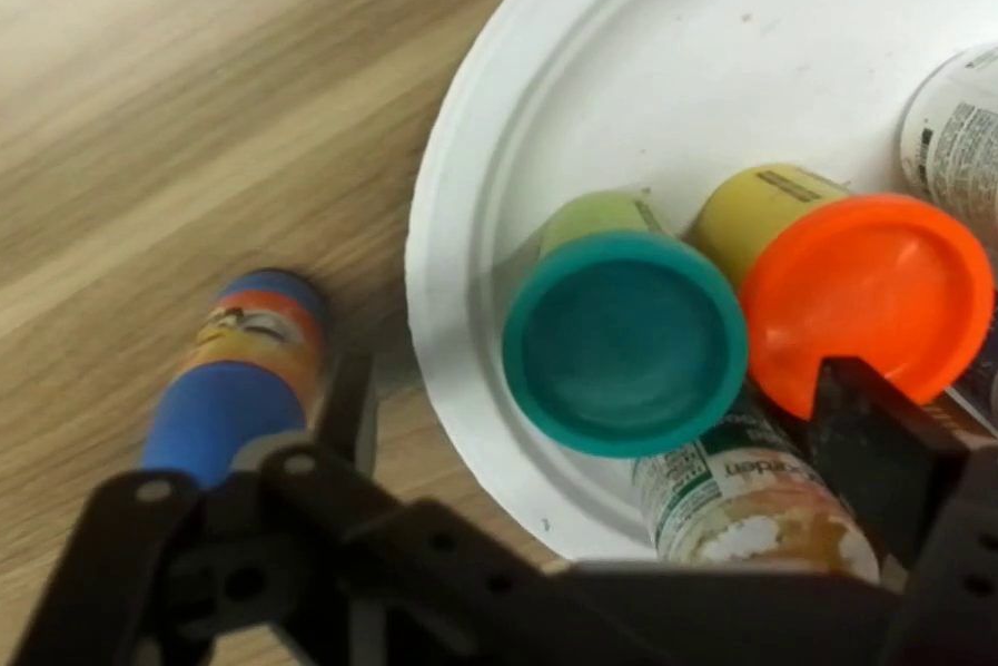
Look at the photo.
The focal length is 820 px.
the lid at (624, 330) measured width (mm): 49
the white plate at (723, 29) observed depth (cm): 20
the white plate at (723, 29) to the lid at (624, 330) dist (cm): 8
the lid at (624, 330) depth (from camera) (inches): 7
